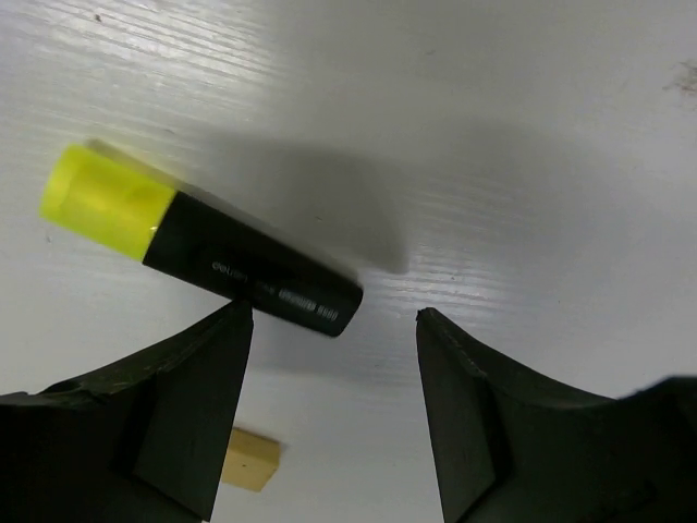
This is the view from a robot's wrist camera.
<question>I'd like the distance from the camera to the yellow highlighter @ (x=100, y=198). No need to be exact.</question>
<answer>13cm</answer>
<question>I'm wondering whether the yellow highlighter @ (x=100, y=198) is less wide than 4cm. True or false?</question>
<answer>true</answer>
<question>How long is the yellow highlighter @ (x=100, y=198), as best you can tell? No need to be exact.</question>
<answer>10cm</answer>
